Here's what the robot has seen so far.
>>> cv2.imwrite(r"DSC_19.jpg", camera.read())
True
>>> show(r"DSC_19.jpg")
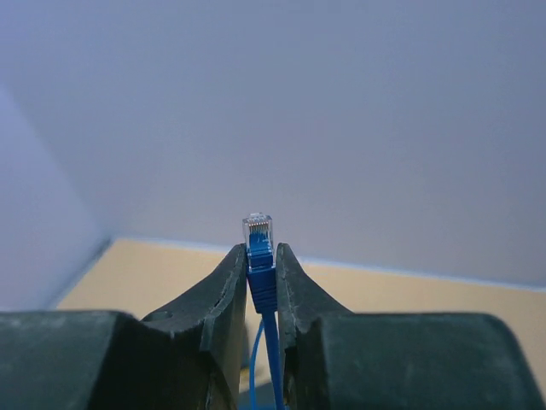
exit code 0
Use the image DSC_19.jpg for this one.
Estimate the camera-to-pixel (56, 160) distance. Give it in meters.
0.862

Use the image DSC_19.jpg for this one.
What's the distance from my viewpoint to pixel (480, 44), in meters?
0.423

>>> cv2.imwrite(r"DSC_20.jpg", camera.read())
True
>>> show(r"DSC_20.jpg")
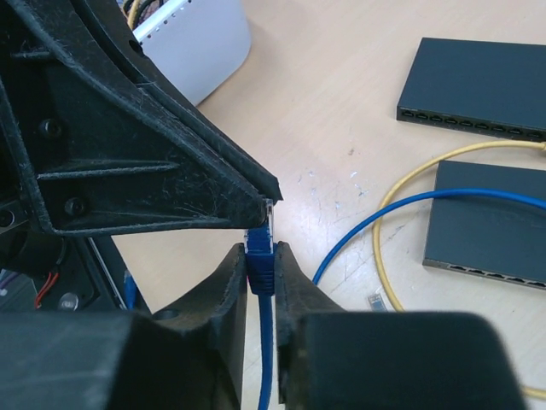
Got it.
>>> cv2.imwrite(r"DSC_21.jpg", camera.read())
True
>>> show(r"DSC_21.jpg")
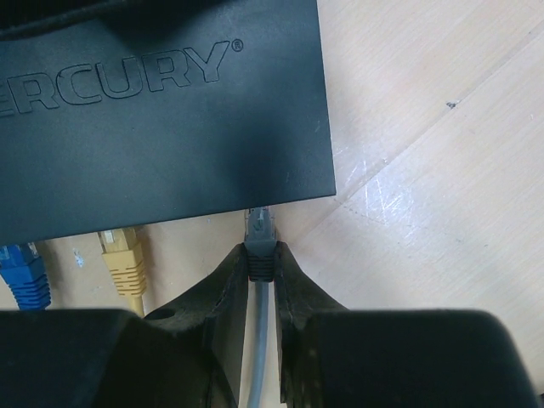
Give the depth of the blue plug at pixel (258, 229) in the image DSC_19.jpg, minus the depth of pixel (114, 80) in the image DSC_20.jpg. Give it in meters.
0.033

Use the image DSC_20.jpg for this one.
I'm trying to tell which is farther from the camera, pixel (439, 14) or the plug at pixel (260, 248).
pixel (439, 14)

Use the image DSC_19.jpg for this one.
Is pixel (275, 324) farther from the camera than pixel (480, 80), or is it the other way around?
pixel (480, 80)

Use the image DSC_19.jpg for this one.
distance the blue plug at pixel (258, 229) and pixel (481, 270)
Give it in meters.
0.673

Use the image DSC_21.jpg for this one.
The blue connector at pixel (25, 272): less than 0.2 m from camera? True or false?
true

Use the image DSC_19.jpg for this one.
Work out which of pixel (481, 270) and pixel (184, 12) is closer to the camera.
pixel (184, 12)

